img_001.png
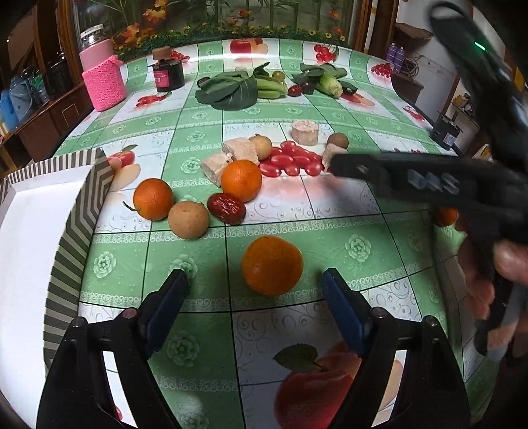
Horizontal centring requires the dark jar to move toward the right.
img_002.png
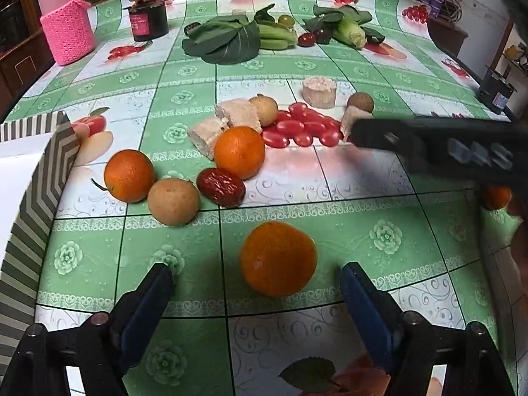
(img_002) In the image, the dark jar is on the left.
